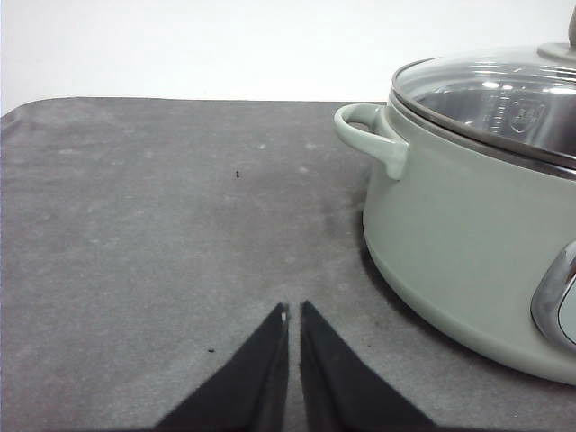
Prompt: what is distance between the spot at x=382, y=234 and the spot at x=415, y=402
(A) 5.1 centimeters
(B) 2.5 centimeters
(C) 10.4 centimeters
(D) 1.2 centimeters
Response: (C) 10.4 centimeters

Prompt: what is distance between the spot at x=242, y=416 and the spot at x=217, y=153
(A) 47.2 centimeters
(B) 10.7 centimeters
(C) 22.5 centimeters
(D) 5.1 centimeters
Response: (A) 47.2 centimeters

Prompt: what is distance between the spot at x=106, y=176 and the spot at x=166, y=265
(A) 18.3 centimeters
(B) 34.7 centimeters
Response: (A) 18.3 centimeters

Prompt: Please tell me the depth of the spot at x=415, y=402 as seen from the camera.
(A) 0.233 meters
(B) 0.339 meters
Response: (A) 0.233 meters

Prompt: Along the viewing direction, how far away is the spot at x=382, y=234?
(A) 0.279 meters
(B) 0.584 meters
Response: (A) 0.279 meters

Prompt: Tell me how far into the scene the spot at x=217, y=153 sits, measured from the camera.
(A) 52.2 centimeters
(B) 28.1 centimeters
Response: (A) 52.2 centimeters

